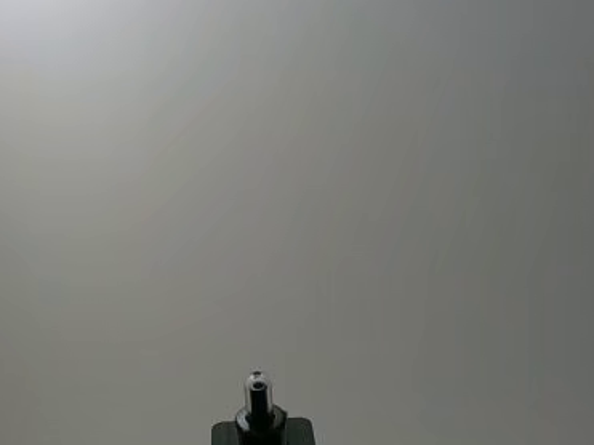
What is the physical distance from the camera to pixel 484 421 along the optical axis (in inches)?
21.46

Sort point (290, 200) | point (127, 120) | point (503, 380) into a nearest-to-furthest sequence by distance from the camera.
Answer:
point (503, 380) < point (290, 200) < point (127, 120)

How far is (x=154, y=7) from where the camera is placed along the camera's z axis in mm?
590

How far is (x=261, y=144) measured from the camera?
577 mm

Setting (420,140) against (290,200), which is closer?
(420,140)

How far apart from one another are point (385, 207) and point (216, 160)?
0.168 meters

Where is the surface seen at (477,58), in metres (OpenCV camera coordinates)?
(0.133, -0.121, 0.482)

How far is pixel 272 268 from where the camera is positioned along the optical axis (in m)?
0.603

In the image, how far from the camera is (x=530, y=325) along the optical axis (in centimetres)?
51.0

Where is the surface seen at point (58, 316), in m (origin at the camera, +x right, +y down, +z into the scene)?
(-0.293, 0.115, 0.749)

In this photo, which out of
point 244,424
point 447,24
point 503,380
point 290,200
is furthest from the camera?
point 290,200

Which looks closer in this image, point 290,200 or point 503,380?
point 503,380

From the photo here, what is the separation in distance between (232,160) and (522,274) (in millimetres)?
271

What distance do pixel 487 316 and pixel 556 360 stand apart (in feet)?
0.200

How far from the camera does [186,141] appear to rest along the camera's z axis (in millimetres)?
611

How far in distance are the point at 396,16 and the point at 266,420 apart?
0.415 m

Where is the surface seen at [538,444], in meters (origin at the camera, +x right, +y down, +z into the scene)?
(0.199, 0.184, 0.528)

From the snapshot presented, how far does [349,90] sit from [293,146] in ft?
0.232

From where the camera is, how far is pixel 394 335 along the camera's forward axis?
56.4cm

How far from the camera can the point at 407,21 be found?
0.497 meters

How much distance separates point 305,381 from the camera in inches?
24.33

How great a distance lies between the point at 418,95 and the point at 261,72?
0.140m

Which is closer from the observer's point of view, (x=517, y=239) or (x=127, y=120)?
(x=517, y=239)
